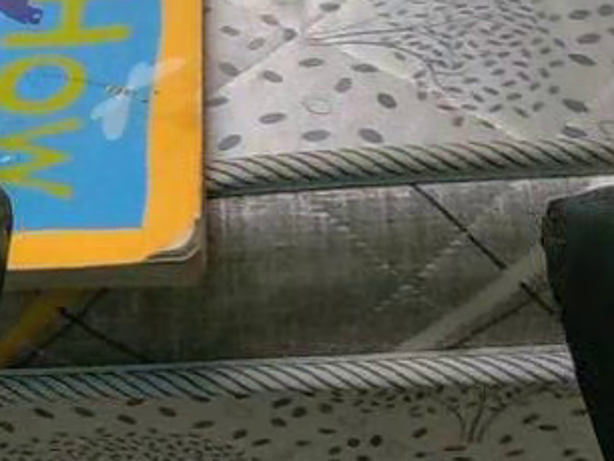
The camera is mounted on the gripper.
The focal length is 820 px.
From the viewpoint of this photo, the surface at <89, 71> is 27 centimetres away.
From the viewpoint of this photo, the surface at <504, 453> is 33 centimetres away.
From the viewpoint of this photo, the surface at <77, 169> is 24 centimetres away.
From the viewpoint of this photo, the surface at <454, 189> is 26 centimetres away.
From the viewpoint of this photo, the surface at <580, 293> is 10 centimetres away.
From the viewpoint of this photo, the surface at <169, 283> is 23 centimetres away.
